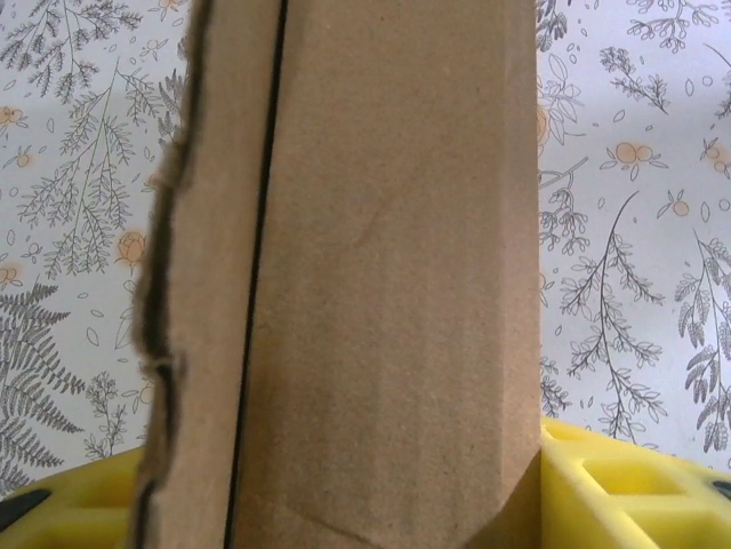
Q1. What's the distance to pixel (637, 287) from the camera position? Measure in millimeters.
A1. About 232 mm.

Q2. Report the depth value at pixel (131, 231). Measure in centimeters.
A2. About 26.9 cm.

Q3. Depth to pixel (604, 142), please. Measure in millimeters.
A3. 256 mm from the camera.

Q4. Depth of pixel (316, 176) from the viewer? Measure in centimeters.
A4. Close to 7.7 cm.

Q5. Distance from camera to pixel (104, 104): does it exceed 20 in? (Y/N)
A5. N

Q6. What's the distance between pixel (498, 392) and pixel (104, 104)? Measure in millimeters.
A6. My estimate is 331 mm.

